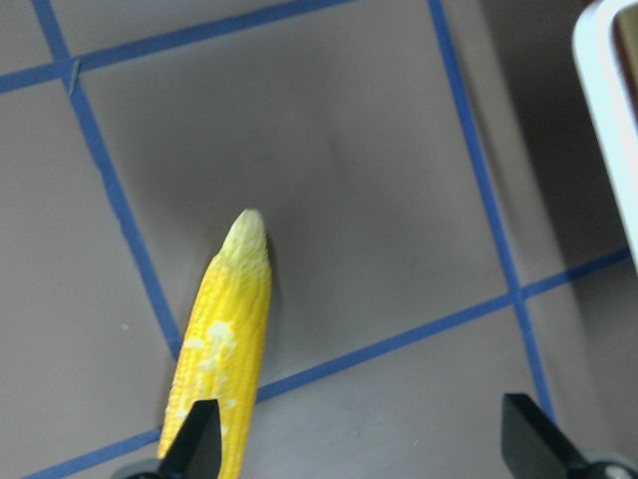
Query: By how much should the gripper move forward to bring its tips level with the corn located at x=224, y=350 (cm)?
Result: 10.6 centimeters.
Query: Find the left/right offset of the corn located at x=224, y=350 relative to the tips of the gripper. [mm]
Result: Left 69 millimeters.
